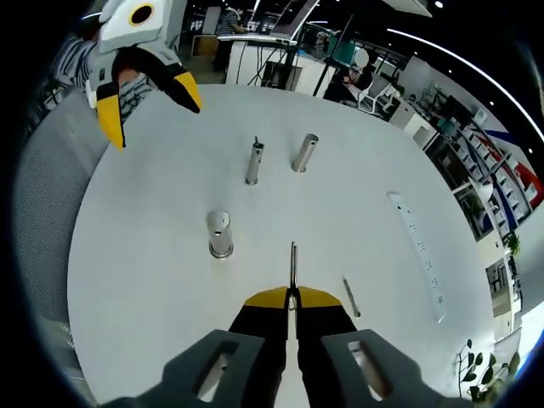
Q: The surface at (229, 115) farther than the surface at (250, 239) by?
A: around 13.5 cm
Q: How far into the scene is the surface at (296, 73), counting from the camera?
A: around 160.1 cm
Q: distance camera the surface at (269, 68)
A: around 172.1 cm
Q: Distance of the surface at (269, 68) relative to the surface at (394, 239)?
A: around 232.4 cm
